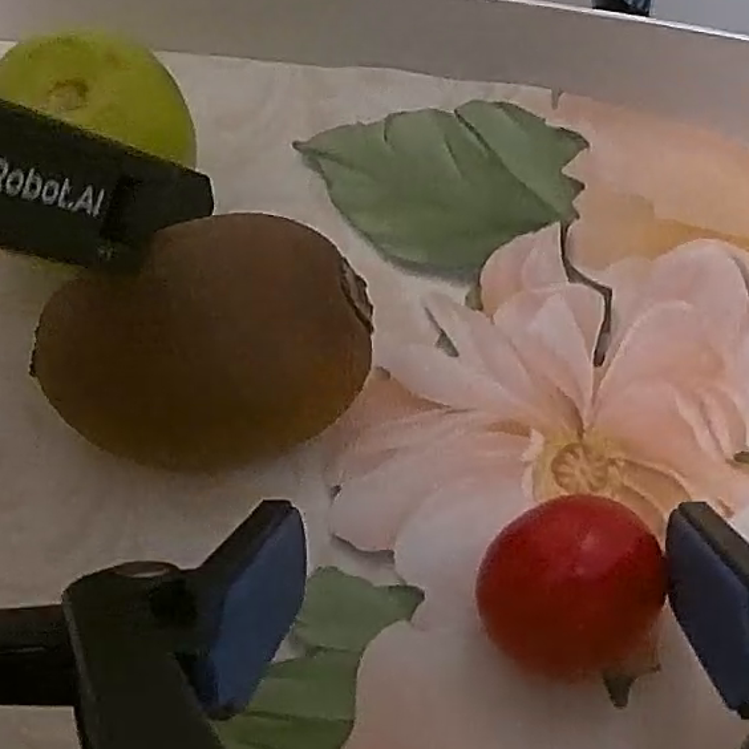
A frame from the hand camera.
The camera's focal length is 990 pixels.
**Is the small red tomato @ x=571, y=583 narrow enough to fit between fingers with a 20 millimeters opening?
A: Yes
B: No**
B: No

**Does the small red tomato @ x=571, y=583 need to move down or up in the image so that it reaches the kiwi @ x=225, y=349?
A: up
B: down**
A: up

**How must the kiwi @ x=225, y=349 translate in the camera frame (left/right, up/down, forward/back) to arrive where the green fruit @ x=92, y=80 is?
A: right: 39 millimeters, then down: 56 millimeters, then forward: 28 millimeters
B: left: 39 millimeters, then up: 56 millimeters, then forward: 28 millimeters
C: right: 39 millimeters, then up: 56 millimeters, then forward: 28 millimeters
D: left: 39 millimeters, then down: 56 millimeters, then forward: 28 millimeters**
B: left: 39 millimeters, then up: 56 millimeters, then forward: 28 millimeters

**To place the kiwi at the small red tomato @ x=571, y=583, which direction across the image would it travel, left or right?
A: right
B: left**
A: right

